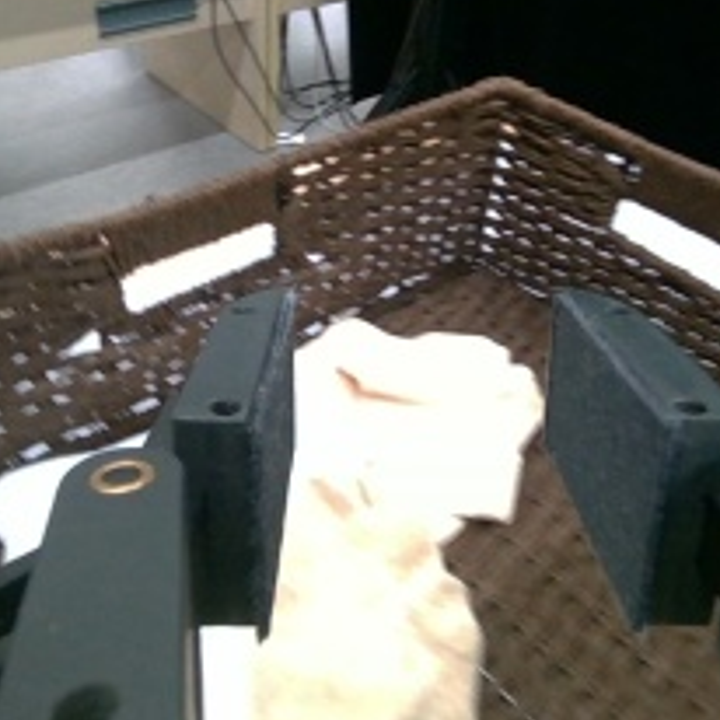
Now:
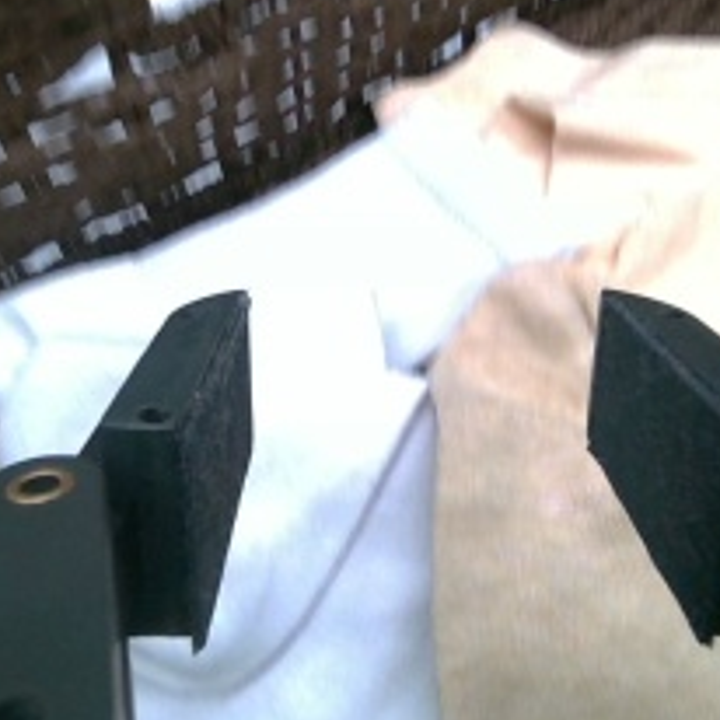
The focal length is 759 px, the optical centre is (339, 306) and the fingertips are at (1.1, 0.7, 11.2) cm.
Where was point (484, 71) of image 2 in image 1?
[329, 343]
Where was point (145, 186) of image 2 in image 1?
[106, 409]
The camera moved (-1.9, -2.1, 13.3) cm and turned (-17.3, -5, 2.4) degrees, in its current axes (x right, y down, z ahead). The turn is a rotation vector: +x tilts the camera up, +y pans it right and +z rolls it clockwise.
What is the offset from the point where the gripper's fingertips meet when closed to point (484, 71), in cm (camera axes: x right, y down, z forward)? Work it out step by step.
Match in image 1: (329, 343)
Lens distortion: small
Corrected for the turn = (329, 343) rotated by (17.3, 5, -2.4) degrees = (393, 108)
Parallax in x = 393 - 484 = -91 px
Pixels from centre = 393 - 339 = 54 px
Depth = (focal length · move right - pixels from centre · move ahead) / parallax = (759 · (-1.9) - 54 · 13.3) / (-91) = (-1442.1 - 718.2) / (-91) = -2160.3 / (-91) = 23.7 cm
Right of the camera = (x - centre x) · depth / focal length = (484 - 339) · 23.7 / 759 = 4.5 cm
Down from the camera = (y - centre y) · depth / focal length = (71 - 306) · 23.7 / 759 = -7.3 cm
Offset = (right, down, depth) - fingertips = (4.5, -7.3, 23.7) - (1.1, 0.7, 11.2) = (3.4, -8.0, 12.5) cm
Would closing now pinch that exact spot? no
